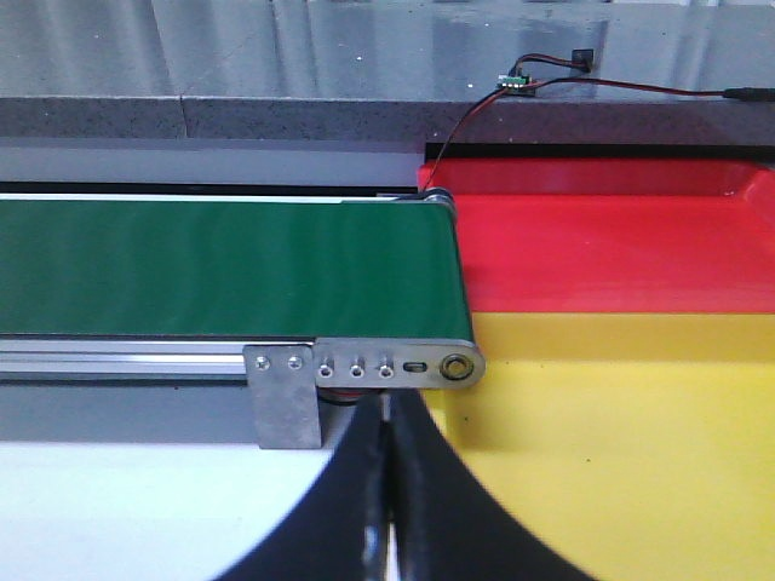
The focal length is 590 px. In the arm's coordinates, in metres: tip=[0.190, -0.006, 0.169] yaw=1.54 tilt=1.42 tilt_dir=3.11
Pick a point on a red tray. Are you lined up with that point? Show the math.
Red tray: at (561, 235)
Where the gripper would land, going straight down: below the picture
Gap right in the picture ≈ 0.142 m
Gap up in the picture ≈ 0.380 m
Picture right, in the arm's axes = (cos(yaw), sin(yaw)) = (cos(1.54), sin(1.54)) = (0.031, 1.000)
Picture up, in the arm's axes = (-sin(yaw), cos(yaw)) = (-1.000, 0.031)
Move = gap right × picture right + gap up × picture up = 0.142 × (0.031, 1.000) + 0.380 × (-1.000, 0.031) = (-0.376, 0.154) m
New position = tip + move = (0.190, -0.006) + (-0.376, 0.154) = (-0.186, 0.148) m
Length of the move = √((-0.376)² + 0.154²) = 0.406 m
Lined up (within 0.02 m)? 0.406 ≥ 0.02, so no
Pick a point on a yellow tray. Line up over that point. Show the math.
Yellow tray: at (618, 430)
Where the gripper would land, going straight down: below the picture
Gap right in the picture ≈ 0.118 m
Gap up in the picture ≈ 0.157 m
Picture right, in the arm's axes = (cos(yaw), sin(yaw)) = (cos(1.54), sin(1.54)) = (0.031, 1.000)
Picture up, in the arm's axes = (-sin(yaw), cos(yaw)) = (-1.000, 0.031)
Move = gap right × picture right + gap up × picture up = 0.118 × (0.031, 1.000) + 0.157 × (-1.000, 0.031) = (-0.153, 0.123) m
New position = tip + move = (0.190, -0.006) + (-0.153, 0.123) = (0.037, 0.117) m
Length of the move = √((-0.153)² + 0.123²) = 0.196 m
Already lined up (within 0.02 m)? 0.196 ≥ 0.02, so no
